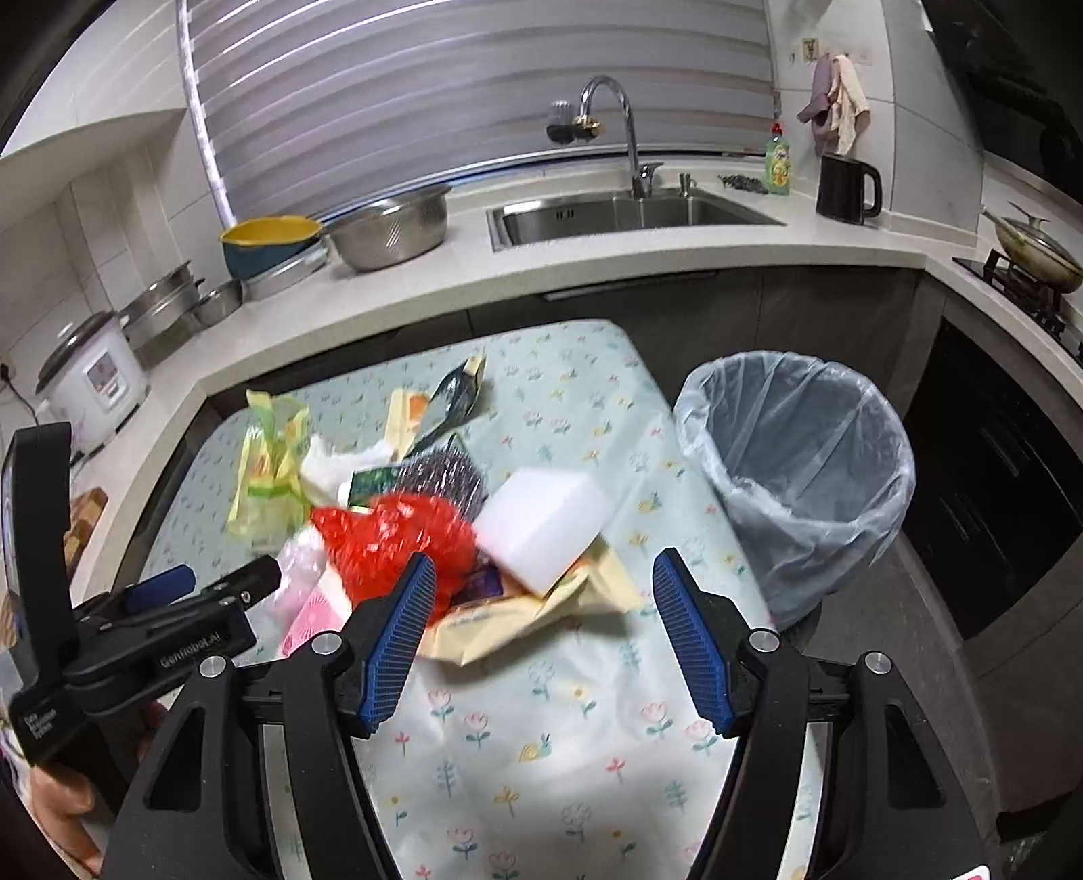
Trimming the image from the top edge downward, which of the black kettle or the white sponge block at (543, 518) stays visible longer? Return JSON. -> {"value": "the white sponge block"}
When the black kettle and the white sponge block at (543, 518) are slid together sideways, which edge of the white sponge block at (543, 518) makes contact, left or right? Return JSON. -> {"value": "right"}
If paper is unrolled rightward across the image from beyond both, which of the white sponge block at (543, 518) or the black kettle vanishes under it second? Return JSON. -> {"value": "the black kettle"}
Rotating the picture 90 degrees counterclockwise, which would sit farther right, the white sponge block at (543, 518) or the black kettle? Return JSON. -> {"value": "the white sponge block"}
